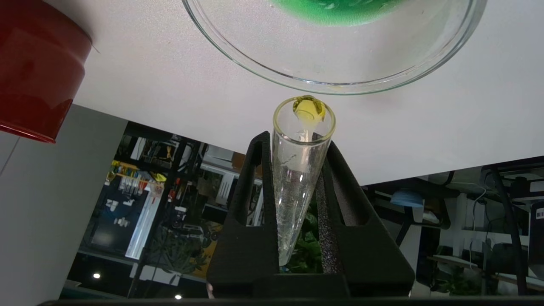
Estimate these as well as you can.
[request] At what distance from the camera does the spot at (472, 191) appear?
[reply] 2.540 metres
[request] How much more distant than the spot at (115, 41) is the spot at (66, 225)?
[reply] 0.481 metres
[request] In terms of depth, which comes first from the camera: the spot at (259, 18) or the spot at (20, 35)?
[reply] The spot at (259, 18)
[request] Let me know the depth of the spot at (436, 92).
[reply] 0.171 metres
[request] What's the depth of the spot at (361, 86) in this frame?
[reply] 0.118 metres
